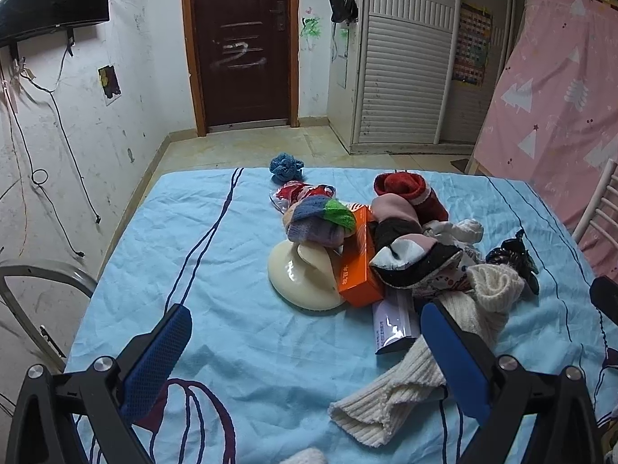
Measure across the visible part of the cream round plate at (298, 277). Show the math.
Physical size ≈ 5.0 cm
Opposite edges: (272, 286), (332, 267)
Size in the image = √((332 - 272)² + (286 - 267)²) = 63 px
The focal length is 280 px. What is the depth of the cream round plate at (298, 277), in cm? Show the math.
Depth = focal length × physical size / size in the image = 280 × 5.0 / 63 = 22.2 cm
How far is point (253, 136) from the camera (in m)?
2.227
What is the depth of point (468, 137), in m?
2.081
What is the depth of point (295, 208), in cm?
21.4
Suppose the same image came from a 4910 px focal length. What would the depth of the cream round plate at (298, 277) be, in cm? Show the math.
Depth = focal length × physical size / size in the image = 4910 × 5.0 / 63 = 389.7 cm
